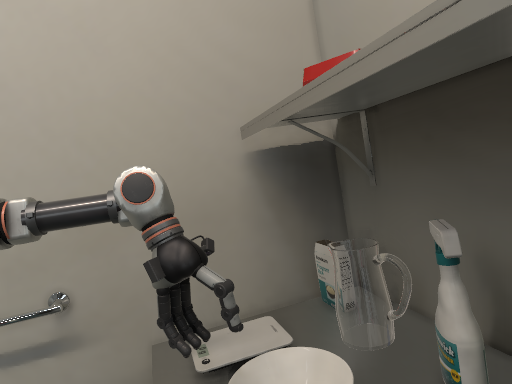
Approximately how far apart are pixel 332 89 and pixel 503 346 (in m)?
0.57

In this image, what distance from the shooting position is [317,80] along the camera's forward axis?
1.710 ft

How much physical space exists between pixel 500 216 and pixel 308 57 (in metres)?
0.69

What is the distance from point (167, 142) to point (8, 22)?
451 mm

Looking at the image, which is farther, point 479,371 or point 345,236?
point 345,236

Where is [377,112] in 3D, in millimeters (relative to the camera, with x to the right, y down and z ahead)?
(295, -193, 875)

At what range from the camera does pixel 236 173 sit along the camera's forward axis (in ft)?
3.31

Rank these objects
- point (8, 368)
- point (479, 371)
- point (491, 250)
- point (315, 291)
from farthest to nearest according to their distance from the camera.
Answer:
point (315, 291) > point (8, 368) > point (491, 250) > point (479, 371)

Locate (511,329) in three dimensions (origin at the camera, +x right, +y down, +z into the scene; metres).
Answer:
(0.449, 0.242, 0.633)

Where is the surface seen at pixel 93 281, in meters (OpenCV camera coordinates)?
(-0.409, 0.225, 0.906)

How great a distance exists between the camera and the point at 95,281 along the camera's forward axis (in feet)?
2.98

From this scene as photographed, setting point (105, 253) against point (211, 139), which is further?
point (211, 139)

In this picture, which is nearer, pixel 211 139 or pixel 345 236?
pixel 211 139

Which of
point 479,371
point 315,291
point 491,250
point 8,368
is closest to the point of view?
point 479,371

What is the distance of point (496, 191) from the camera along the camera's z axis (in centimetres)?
61.3

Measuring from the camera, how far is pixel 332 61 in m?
0.73

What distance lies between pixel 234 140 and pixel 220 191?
14.8cm

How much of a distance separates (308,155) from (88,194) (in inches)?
24.07

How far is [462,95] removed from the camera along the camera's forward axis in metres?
0.64

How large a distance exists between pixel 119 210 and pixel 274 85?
0.62 meters

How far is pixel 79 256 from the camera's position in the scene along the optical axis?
0.90 metres

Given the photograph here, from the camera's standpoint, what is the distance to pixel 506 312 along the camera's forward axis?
63.7 centimetres

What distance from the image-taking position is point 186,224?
97.1 cm
